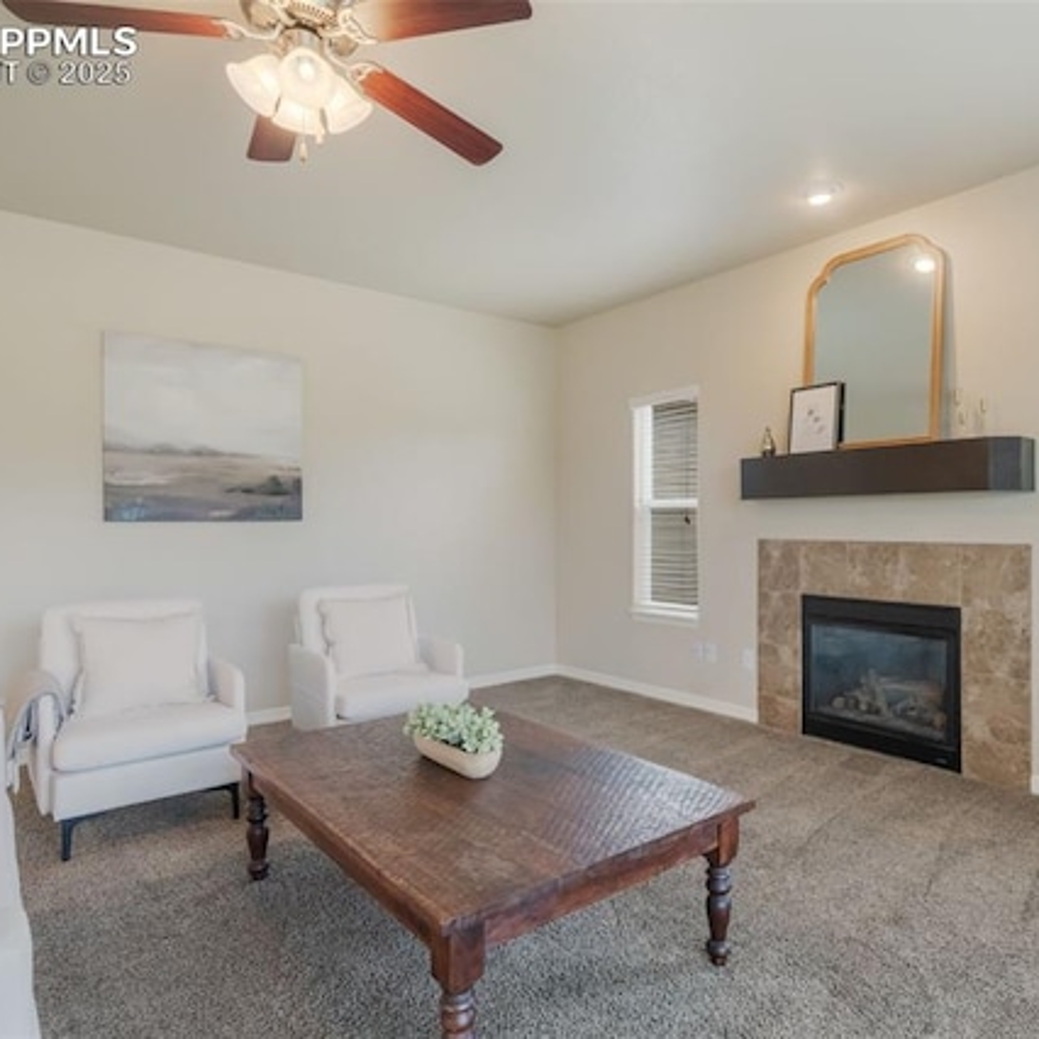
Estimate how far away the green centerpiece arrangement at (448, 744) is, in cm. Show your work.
Edge pixels: (406, 736), (504, 736)
Real size ≈ 30.1 cm
Apparent size = 504 - 406 = 98 px
Focal length ≈ 740 px
Depth = focal length · real size / apparent size = 740 · 30.1 / 98 = 227.3 cm
